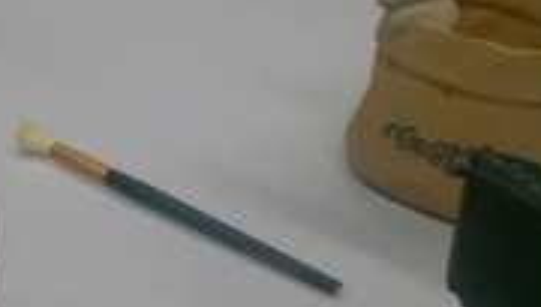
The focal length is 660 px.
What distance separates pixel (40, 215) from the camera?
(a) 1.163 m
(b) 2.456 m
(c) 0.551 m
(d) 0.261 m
d
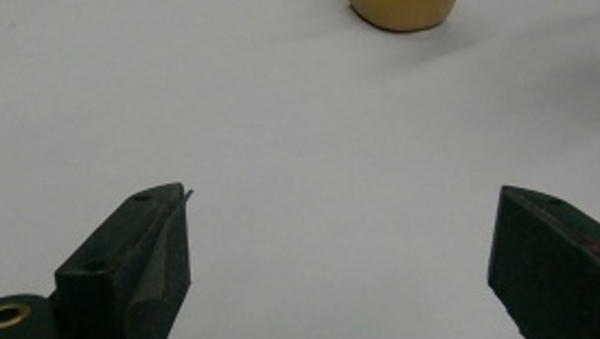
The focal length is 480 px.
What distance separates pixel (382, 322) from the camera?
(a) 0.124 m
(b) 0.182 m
b
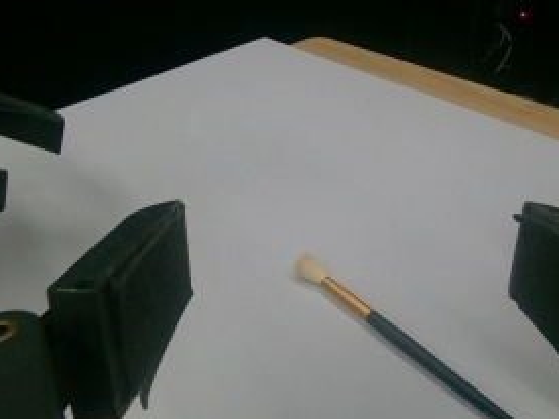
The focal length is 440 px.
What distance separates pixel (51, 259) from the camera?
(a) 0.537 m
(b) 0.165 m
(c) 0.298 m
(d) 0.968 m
c
